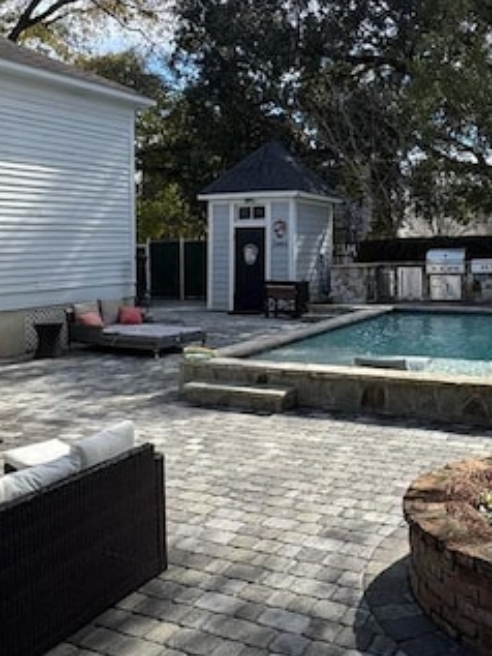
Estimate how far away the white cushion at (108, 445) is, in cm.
337.9
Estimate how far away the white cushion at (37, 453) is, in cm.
323.6
